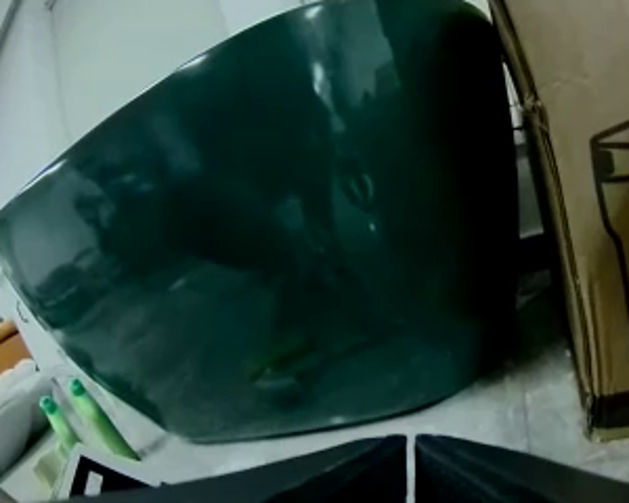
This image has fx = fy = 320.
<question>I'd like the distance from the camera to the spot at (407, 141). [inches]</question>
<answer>About 11.3 in.</answer>
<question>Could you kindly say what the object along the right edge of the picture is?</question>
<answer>It is a brown cardboard box with a black line drawing printed on it.</answer>
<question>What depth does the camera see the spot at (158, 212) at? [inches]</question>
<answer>About 14.3 in.</answer>
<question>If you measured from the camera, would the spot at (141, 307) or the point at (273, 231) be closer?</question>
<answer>The point at (273, 231).</answer>
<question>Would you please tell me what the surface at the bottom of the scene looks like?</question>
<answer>It is a pale, whitish-grey surface.</answer>
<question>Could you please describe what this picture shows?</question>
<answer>A large, glossy dark green object with a curved shape stands on a pale surface beside a cardboard box, with two green items at the lower left and dark gripper fingers at the bottom edge.</answer>
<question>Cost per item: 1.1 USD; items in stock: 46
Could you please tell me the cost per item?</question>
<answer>The cost per item is 1.1 USD.</answer>
